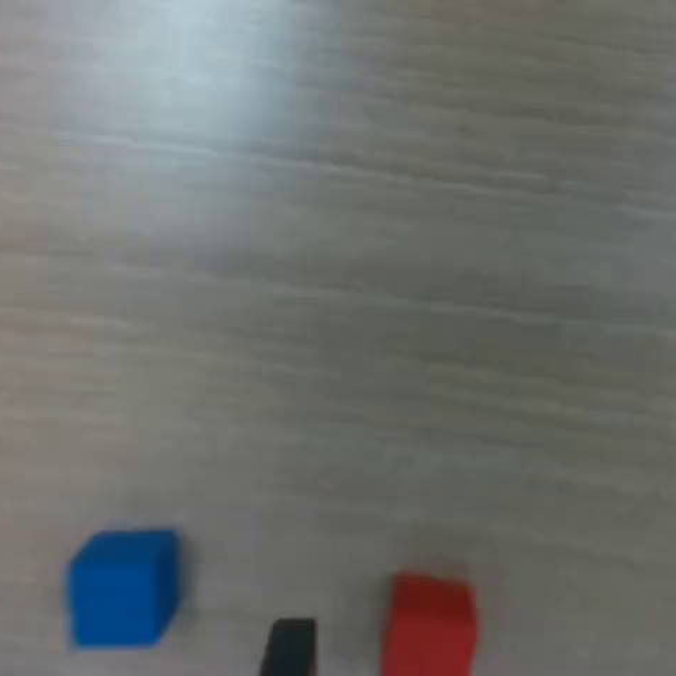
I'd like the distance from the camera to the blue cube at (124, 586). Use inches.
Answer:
9.7 inches
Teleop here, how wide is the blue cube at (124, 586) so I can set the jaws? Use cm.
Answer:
3.7 centimeters
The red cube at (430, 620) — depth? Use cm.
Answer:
24.8 centimeters
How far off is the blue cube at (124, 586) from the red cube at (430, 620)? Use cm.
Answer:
8.8 centimeters
